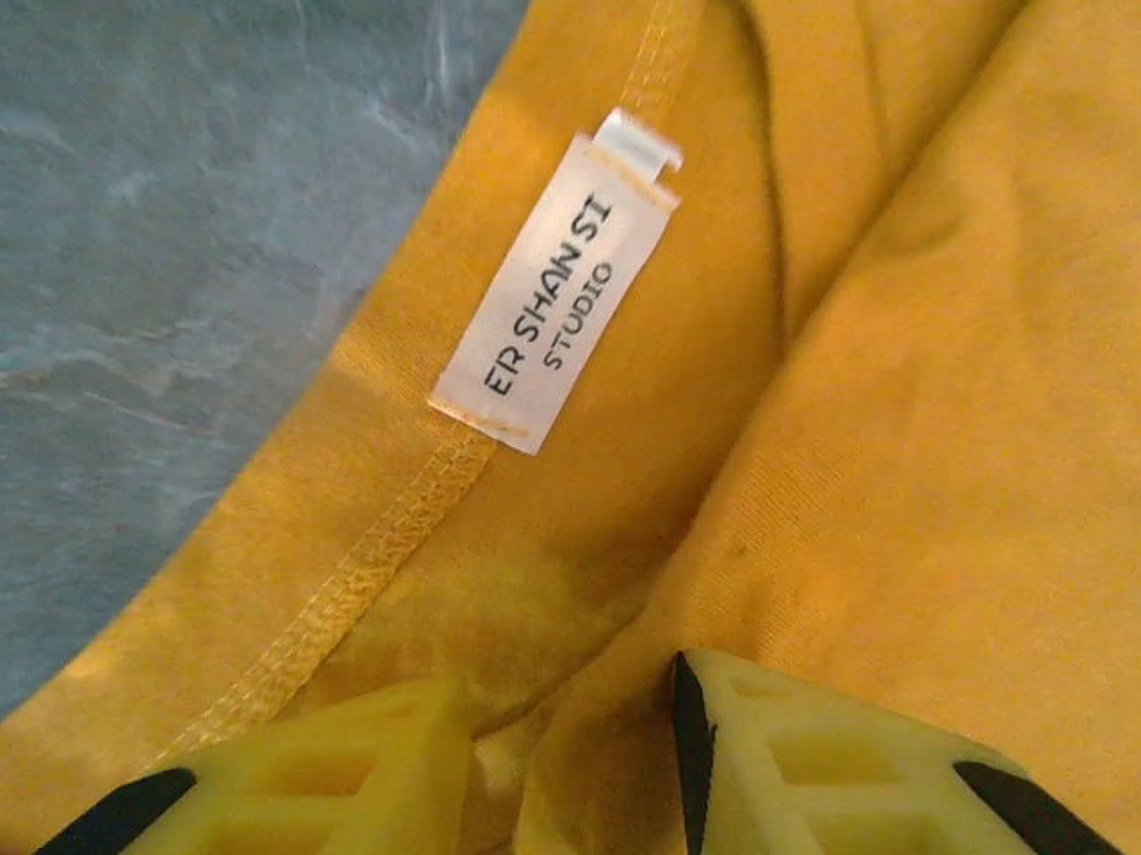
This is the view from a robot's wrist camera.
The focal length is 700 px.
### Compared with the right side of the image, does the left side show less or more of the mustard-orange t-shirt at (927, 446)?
Less.

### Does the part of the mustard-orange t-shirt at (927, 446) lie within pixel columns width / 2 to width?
Yes.

